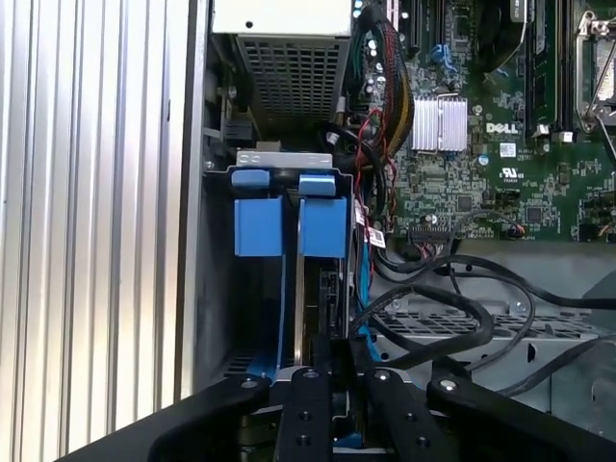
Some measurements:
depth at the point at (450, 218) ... 312 mm
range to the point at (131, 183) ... 329 mm
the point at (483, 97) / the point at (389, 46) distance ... 117 mm
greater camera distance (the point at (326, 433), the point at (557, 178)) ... The point at (557, 178)
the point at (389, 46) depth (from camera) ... 244 mm
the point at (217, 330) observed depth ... 215 mm
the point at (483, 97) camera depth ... 314 mm
